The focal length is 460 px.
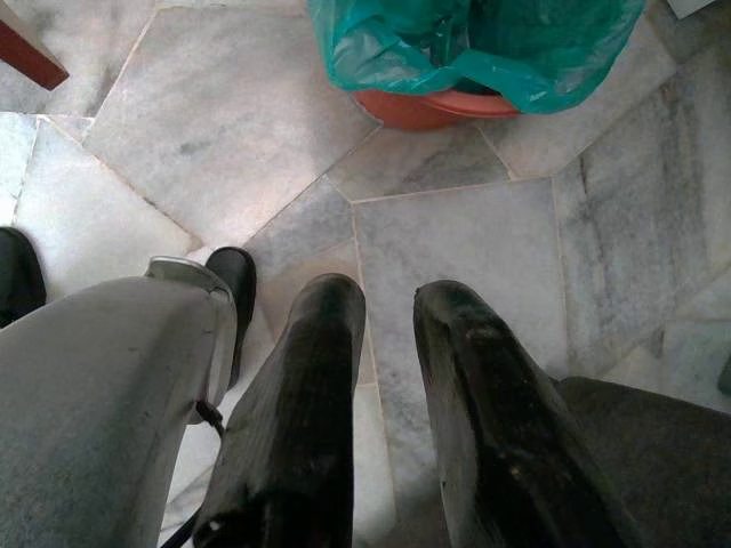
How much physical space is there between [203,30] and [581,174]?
0.55m

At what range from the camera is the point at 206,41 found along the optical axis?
580mm

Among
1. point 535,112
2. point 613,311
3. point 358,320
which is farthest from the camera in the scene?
point 613,311

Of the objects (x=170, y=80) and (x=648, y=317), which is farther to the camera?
(x=648, y=317)

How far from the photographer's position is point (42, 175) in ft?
1.87

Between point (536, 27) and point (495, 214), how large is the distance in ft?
0.83

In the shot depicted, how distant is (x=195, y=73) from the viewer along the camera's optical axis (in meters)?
0.58

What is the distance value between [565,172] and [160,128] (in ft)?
1.81

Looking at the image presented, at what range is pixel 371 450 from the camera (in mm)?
657

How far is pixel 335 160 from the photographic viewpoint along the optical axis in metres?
0.60

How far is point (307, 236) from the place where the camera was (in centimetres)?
60.9

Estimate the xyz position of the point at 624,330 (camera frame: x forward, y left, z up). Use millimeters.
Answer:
(681, -390, -95)

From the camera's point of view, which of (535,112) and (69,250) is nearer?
(535,112)

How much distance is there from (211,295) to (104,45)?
0.42 m

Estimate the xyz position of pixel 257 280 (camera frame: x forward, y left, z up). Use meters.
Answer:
(0.612, 0.141, -0.018)

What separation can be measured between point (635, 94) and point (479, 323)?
28.80 inches

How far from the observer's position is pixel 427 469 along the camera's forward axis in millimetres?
653

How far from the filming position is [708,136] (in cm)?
67.0

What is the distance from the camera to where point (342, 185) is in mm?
609

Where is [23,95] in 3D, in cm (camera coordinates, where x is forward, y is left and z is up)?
(56.4, 41.8, 21.1)

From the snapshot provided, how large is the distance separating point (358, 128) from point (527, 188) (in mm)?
252

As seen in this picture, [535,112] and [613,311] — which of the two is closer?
[535,112]

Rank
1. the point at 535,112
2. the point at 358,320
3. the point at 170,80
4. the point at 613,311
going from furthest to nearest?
1. the point at 613,311
2. the point at 170,80
3. the point at 535,112
4. the point at 358,320
